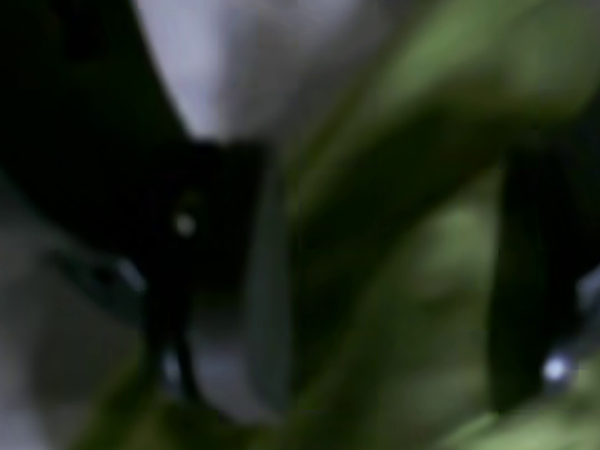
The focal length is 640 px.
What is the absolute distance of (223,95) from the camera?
0.17m

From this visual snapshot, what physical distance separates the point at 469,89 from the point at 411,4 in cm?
2.6

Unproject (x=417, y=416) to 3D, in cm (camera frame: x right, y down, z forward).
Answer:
(2.3, 4.0, 12.6)

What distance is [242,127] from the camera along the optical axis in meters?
0.17

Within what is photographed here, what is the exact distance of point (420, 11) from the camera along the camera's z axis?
161 mm

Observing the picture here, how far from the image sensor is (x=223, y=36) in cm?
16.7

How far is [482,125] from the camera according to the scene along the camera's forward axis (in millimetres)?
165

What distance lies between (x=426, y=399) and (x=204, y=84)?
0.10 meters

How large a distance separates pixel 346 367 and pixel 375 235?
0.04m

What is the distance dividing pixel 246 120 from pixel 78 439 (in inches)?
3.74

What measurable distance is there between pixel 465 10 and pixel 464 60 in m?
0.01

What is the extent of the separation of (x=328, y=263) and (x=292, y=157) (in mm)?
31

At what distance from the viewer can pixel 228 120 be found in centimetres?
17.0

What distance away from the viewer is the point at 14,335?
17.2 cm

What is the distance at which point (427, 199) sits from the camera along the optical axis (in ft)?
0.54

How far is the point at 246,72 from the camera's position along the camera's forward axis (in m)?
0.17

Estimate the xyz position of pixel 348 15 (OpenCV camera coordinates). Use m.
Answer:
(0.012, -0.052, 0.169)

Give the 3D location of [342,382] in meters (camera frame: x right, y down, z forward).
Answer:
(0.008, 0.033, 0.131)
